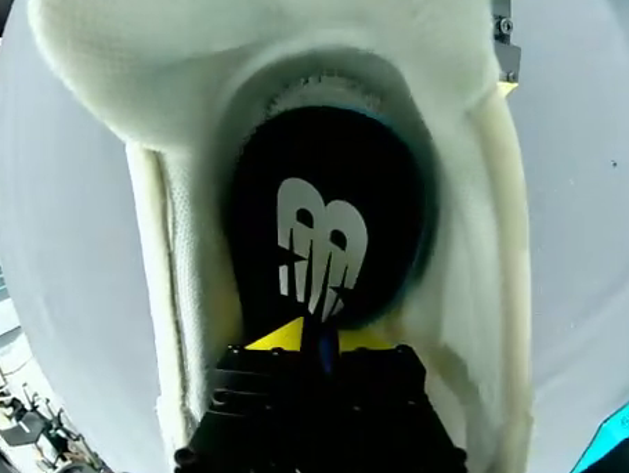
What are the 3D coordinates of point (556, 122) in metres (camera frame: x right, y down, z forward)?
(0.120, -0.054, 0.098)

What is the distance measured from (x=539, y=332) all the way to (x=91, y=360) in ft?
1.095

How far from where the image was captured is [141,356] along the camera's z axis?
0.546 ft

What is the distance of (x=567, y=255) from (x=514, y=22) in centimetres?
12.5

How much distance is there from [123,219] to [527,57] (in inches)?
9.32

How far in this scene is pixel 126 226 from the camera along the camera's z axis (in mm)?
145

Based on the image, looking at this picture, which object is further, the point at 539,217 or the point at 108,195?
the point at 108,195

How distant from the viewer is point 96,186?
144 mm

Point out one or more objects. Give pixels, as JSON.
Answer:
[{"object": "dark insole", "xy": [329, 219]}]

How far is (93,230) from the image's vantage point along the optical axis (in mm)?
151

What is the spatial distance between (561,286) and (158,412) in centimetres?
28.2

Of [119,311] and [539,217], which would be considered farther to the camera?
[119,311]

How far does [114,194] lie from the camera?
142 millimetres

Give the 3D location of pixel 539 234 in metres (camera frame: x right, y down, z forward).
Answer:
(0.110, 0.001, 0.111)

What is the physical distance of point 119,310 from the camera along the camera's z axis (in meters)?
0.161

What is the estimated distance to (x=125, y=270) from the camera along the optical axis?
152 mm

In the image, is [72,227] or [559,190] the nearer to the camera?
[559,190]

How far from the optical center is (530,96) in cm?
9.9
